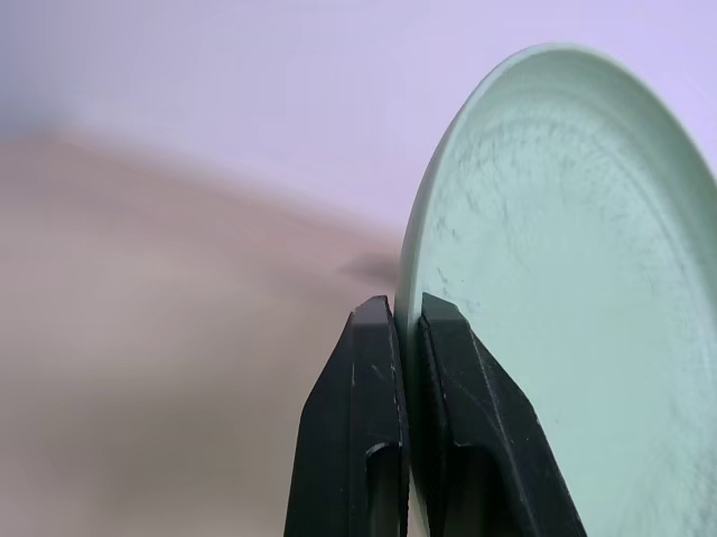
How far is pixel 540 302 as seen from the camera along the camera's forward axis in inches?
5.45

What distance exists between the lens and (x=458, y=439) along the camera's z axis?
0.061 metres

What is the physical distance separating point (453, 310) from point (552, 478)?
0.033 metres

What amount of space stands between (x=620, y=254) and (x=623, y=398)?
5.4 cm

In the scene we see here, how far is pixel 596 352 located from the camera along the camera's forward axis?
150 millimetres

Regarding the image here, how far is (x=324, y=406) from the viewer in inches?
2.56

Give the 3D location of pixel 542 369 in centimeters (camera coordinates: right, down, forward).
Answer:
(5.6, 3.0, 13.3)

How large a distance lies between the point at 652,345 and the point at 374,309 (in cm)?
14.4

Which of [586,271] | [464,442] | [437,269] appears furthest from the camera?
[586,271]

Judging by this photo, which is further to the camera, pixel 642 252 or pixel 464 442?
pixel 642 252

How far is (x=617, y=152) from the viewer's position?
0.567 feet

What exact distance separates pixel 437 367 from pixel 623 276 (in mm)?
133

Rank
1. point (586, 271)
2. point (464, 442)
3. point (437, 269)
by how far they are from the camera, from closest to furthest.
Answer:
point (464, 442), point (437, 269), point (586, 271)

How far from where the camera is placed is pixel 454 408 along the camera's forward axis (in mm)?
64

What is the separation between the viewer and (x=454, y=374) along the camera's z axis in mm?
69

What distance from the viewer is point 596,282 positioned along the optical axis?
15.8 centimetres

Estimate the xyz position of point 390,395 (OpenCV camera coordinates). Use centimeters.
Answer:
(0.5, 1.9, 6.6)

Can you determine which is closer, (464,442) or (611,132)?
(464,442)

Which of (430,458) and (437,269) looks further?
(437,269)

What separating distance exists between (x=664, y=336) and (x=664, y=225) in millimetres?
48

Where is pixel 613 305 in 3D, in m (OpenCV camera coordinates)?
(0.093, 0.013, 0.161)

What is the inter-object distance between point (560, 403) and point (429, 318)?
8.1 centimetres

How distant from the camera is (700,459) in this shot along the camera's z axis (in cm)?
16.7
